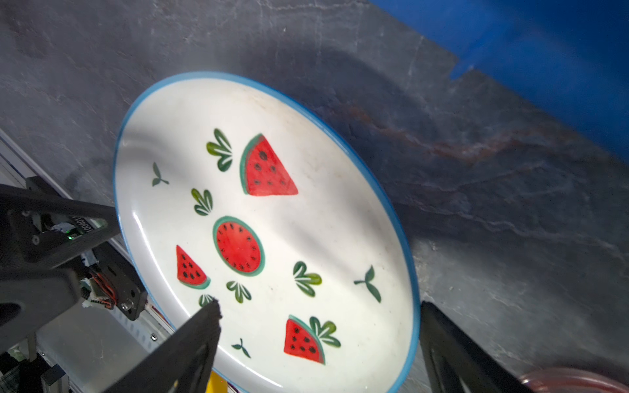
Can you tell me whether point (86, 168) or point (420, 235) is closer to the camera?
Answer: Point (420, 235)
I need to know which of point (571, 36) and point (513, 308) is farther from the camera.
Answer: Point (513, 308)
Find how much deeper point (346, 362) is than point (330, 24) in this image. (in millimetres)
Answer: About 22 millimetres
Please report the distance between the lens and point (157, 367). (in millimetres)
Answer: About 60 millimetres
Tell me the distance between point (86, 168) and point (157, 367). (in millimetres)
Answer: About 262 millimetres
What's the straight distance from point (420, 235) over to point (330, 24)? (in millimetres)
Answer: About 110 millimetres
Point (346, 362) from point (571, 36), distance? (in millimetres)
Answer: About 168 millimetres
